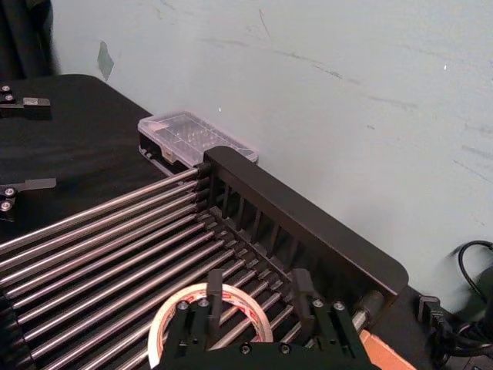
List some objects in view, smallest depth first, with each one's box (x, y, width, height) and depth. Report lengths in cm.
1. black metal roller rack: [0, 147, 408, 223], 25.7 cm
2. clear plastic organizer box: [138, 112, 120, 55], 41.1 cm

